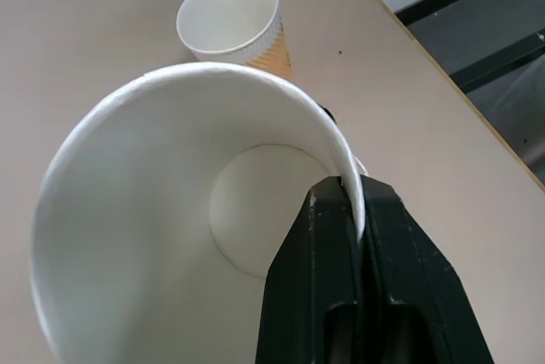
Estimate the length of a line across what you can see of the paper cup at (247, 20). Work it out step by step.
Actual size ≈ 7.2 cm
Edge pixels: (181, 6), (283, 28)
Size in the image = √((283 − 181)² + (28 − 6)²) = 104 px
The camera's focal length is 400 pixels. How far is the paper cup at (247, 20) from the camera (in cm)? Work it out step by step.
Depth = focal length × actual size / size in the image = 400 × 7.2 / 104 = 27.7 cm
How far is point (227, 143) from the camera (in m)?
0.13
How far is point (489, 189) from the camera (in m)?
0.27
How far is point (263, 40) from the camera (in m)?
0.26
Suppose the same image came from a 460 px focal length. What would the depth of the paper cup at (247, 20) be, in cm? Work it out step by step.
Depth = focal length × actual size / size in the image = 460 × 7.2 / 104 = 31.8 cm
